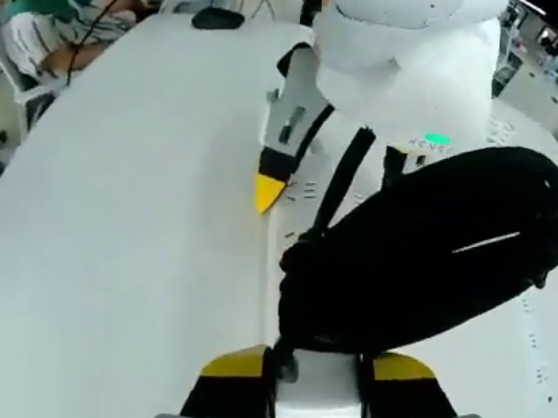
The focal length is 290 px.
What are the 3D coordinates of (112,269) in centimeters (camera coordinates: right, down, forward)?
(-13.1, 4.3, 19.2)

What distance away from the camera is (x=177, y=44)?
0.397 meters

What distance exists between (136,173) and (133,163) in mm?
13

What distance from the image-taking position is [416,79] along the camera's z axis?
70 mm

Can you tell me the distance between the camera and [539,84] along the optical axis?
1.491m

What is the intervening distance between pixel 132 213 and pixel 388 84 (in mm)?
217

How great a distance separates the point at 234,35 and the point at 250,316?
0.458 metres

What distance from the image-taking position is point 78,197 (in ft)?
0.721

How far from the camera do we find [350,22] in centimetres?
6.3

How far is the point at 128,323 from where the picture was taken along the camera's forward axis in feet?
0.568

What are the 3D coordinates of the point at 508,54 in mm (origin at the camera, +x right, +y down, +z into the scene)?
(2097, -1560, 1798)

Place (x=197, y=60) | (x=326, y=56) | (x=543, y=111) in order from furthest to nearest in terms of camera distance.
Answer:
(x=543, y=111) > (x=197, y=60) > (x=326, y=56)

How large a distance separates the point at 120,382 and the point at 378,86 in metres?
0.219

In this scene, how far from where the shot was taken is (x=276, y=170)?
7.61 inches

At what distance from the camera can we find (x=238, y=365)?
3.49 inches

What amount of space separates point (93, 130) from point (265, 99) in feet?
0.685

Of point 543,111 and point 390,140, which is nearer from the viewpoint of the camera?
point 390,140

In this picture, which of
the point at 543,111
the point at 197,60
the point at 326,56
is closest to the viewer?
the point at 326,56

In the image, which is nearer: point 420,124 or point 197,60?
point 420,124

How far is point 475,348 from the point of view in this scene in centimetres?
18.8

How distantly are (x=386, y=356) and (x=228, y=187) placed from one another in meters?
0.196

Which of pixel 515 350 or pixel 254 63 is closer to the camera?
pixel 515 350

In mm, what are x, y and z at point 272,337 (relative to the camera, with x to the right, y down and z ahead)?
(-7, 88, 185)
